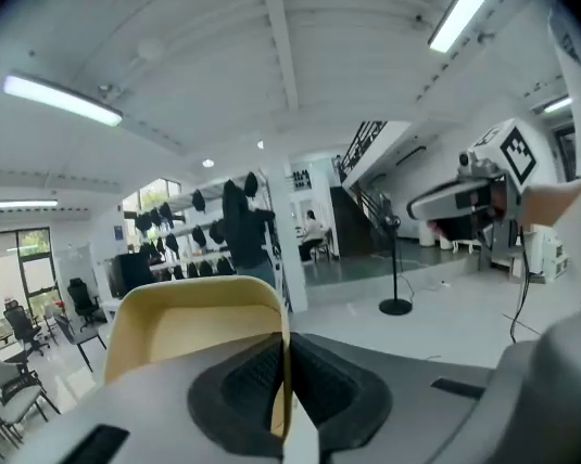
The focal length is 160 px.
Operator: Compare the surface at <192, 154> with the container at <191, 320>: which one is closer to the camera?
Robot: It's the container at <191, 320>.
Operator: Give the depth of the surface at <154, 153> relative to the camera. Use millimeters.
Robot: Close to 1854 millimeters.
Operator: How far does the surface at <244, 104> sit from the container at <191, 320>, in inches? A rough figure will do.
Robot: ~88 inches
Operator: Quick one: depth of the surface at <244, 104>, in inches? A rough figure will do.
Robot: Estimated at 65 inches.
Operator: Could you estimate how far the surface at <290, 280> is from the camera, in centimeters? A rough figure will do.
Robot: Roughly 199 centimeters from the viewpoint.
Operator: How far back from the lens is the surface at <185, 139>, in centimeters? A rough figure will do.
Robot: The depth is 192 centimeters.
